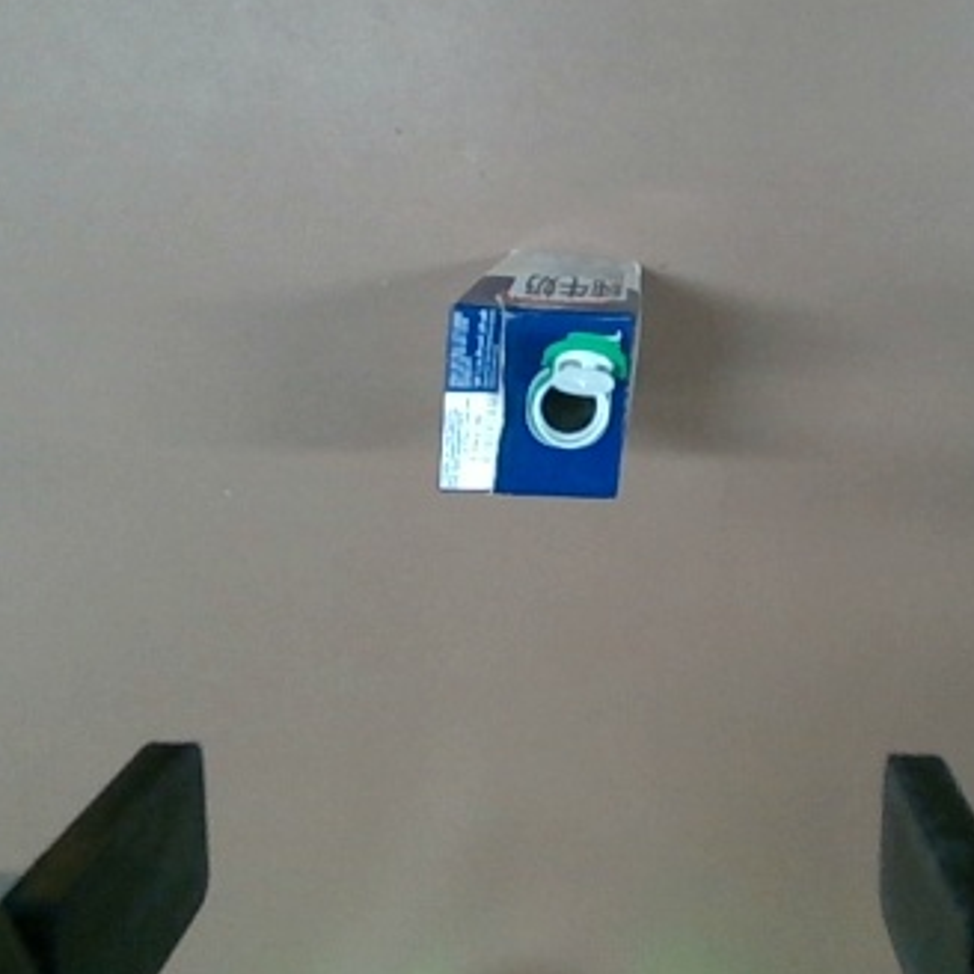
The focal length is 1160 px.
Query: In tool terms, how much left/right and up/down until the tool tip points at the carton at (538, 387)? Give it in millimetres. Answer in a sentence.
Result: That's 21 mm to the left and 35 mm up.
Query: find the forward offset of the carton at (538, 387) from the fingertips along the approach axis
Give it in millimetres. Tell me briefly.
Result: Around 282 mm forward.
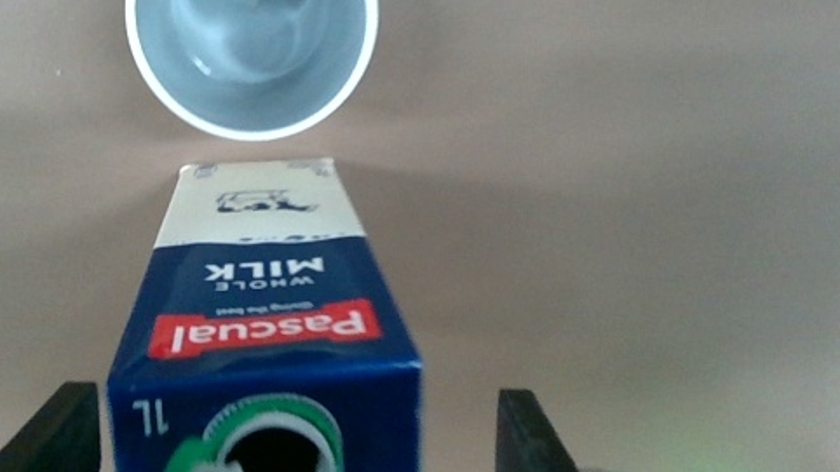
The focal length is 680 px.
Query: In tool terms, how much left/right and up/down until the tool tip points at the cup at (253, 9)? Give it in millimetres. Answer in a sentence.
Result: That's 31 mm to the left and 122 mm up.
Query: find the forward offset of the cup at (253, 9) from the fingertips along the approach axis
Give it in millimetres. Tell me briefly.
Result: Around 158 mm forward.
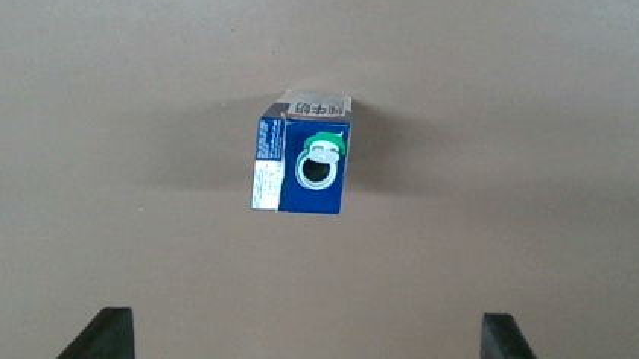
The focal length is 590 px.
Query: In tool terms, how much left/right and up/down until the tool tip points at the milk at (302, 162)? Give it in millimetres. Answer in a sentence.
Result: That's 24 mm to the left and 5 mm up.
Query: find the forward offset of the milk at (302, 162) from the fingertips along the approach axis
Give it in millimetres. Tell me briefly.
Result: Around 296 mm forward.
